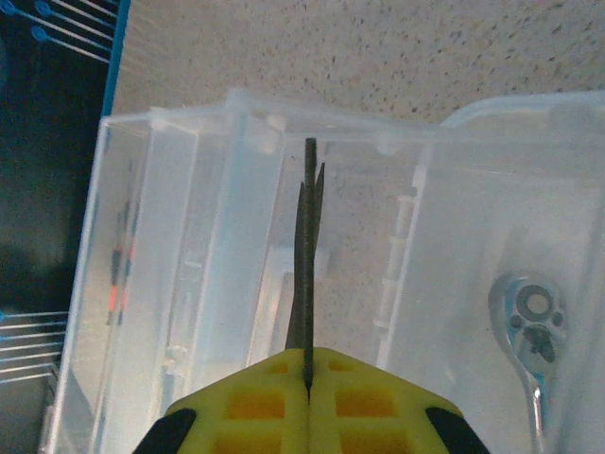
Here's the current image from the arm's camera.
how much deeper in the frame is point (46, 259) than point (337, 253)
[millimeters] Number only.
362
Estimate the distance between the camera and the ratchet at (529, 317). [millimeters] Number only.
147
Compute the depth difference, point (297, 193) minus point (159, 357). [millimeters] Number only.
109
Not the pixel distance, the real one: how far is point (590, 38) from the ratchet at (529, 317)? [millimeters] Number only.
122
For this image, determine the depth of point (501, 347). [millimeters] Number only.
156
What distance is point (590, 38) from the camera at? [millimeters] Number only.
158
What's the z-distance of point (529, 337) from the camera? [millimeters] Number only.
146
